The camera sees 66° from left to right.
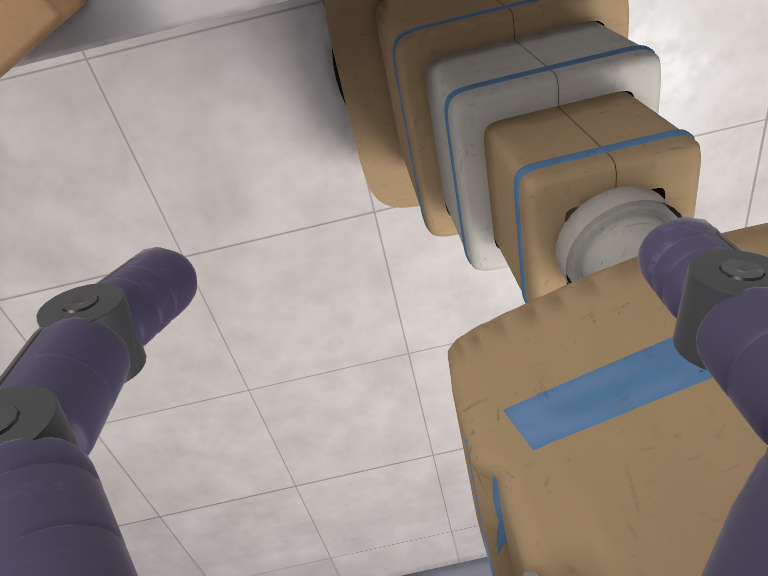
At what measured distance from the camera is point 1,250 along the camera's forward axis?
4.726 ft

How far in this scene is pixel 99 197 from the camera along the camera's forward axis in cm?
139.0

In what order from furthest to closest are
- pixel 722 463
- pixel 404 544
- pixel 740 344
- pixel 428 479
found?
1. pixel 404 544
2. pixel 428 479
3. pixel 722 463
4. pixel 740 344

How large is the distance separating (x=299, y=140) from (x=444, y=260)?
508mm

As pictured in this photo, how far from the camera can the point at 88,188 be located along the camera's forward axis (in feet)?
4.508

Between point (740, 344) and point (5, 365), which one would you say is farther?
point (5, 365)

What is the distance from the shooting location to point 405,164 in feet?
3.861

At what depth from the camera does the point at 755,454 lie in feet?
1.001

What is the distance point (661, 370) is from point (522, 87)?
17.20 inches

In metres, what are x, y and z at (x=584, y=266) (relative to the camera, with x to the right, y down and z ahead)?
(0.199, -0.021, 0.590)

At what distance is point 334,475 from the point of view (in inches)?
82.37

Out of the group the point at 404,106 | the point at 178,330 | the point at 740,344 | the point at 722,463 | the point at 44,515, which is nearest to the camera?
the point at 44,515

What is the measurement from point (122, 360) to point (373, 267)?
4.872 ft

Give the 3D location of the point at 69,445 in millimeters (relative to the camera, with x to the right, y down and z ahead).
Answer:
(-45, 23, 86)

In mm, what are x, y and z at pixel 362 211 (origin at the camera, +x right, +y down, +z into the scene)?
(-54, -192, 1491)

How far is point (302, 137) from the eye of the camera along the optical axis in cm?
136.2

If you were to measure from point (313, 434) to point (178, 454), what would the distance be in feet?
1.454

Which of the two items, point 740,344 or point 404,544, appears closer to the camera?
point 740,344

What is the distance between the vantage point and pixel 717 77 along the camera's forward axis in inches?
54.81

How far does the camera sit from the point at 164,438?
1885 mm

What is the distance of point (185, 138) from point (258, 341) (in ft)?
2.024

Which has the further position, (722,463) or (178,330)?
(178,330)

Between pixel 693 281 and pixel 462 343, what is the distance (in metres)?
0.325
